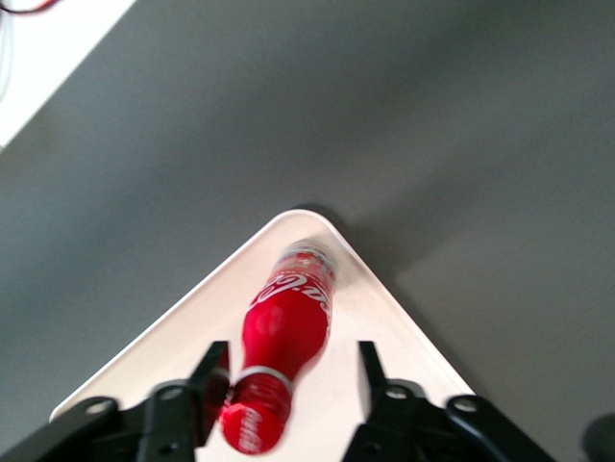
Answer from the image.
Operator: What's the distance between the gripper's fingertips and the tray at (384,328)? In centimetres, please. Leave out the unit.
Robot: 17.6
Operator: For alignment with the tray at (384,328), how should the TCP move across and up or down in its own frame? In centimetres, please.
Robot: 7.1 to the right, then 4.9 down
